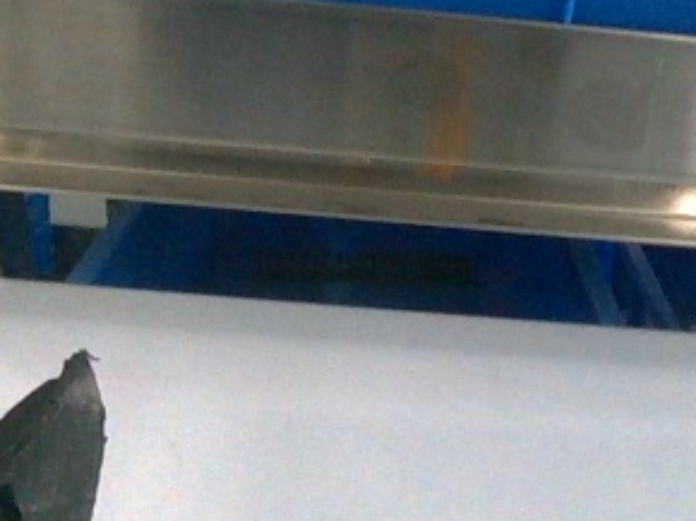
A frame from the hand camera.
Input: Camera distance of the spot at pixel x=435, y=380?
Options: 47 cm | 102 cm | 219 cm
Output: 47 cm
Input: Estimate how far from the lens the spot at pixel x=586, y=428 is.
Options: 19 cm | 70 cm | 45 cm | 29 cm
Output: 45 cm
Input: How far does the camera sit from the spot at pixel x=399, y=63?
Options: 10 cm | 40 cm | 20 cm
Output: 40 cm
Input: Along the viewing direction, how far away is the spot at pixel x=466, y=202?
Options: 87 cm | 43 cm | 177 cm
Output: 43 cm
Input: Tell me the distance from the viewpoint to the spot at pixel x=366, y=380.
Options: 29 cm | 78 cm | 47 cm
Output: 47 cm
Input: depth of the spot at pixel x=399, y=80
Options: 40 cm | 25 cm
Output: 40 cm
Input: If I'm looking through this camera, how far away is the spot at pixel x=142, y=6?
Options: 73 cm | 39 cm
Output: 39 cm
Input: What's the straight distance from the spot at pixel x=142, y=6 over to the spot at pixel x=366, y=380?
Options: 4 cm | 9 cm | 20 cm | 2 cm
Output: 20 cm
